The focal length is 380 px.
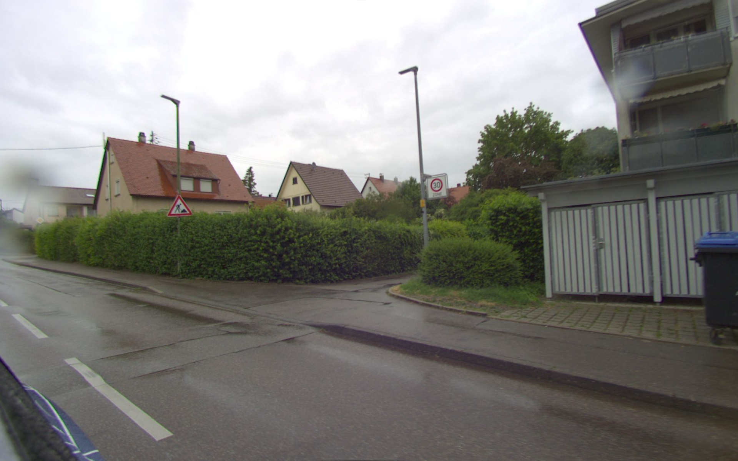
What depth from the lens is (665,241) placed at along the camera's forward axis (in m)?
6.49

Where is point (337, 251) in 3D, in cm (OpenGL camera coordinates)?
(-97, -80, -1451)

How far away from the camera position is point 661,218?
6.55 metres

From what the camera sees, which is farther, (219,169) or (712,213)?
(219,169)

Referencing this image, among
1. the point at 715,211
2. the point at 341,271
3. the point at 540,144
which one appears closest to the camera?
the point at 715,211

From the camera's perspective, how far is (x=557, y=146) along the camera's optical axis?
111 ft

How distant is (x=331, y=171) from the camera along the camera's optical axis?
52.0m

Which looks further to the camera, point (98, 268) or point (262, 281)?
point (98, 268)

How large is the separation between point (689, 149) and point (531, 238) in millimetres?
5837

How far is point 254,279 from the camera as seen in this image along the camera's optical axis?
12.8 meters

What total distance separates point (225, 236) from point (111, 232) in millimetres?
8074

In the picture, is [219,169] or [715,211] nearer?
[715,211]

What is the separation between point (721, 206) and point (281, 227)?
424 inches

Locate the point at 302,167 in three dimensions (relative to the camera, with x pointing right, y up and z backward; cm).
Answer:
(-755, 752, -4787)

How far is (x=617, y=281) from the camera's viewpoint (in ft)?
27.3

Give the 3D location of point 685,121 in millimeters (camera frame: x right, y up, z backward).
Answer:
(10924, 3544, -13004)

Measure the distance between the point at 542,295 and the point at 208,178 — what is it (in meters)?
32.0

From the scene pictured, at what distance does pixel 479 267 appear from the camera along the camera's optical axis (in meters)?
8.57

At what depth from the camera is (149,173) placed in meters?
31.7

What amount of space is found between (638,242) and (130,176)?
109ft

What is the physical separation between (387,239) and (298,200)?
102ft

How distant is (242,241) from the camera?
12.6 metres

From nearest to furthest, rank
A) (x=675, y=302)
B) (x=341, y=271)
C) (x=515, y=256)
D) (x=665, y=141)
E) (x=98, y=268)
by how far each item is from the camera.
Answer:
(x=675, y=302) < (x=515, y=256) < (x=665, y=141) < (x=341, y=271) < (x=98, y=268)
